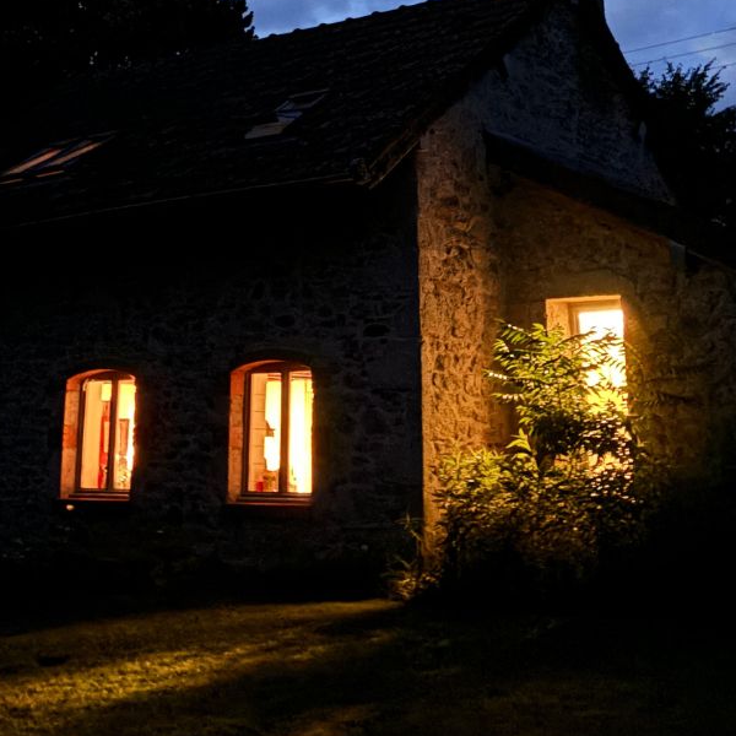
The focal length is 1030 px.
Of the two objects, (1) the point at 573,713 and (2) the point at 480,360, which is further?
(2) the point at 480,360

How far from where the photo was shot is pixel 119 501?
34.8 ft

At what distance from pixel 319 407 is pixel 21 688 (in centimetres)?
401

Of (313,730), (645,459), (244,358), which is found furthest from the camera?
(244,358)

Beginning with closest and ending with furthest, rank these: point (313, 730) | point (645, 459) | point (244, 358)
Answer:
point (313, 730)
point (645, 459)
point (244, 358)

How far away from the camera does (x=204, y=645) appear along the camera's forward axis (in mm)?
7319

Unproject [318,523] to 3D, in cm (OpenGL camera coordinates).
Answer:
(-45, -140, -956)

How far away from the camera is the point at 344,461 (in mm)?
9466

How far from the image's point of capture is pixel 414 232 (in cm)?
931

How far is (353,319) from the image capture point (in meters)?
9.46

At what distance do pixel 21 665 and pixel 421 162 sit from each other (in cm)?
537

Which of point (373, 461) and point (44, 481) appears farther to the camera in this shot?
point (44, 481)

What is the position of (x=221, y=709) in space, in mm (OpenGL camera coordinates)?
(-769, -1773, -5596)

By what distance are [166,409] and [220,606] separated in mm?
2257

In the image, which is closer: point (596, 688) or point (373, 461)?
point (596, 688)

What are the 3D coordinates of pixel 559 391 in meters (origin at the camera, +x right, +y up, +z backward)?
(1.64, -0.19, -8.89)

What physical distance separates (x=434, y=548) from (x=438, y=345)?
5.90 ft

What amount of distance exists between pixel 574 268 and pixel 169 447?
4.41 m

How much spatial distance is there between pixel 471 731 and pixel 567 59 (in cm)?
920

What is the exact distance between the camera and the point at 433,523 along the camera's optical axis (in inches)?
366

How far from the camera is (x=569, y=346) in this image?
30.9ft

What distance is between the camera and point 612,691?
567cm

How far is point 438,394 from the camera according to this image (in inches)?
373
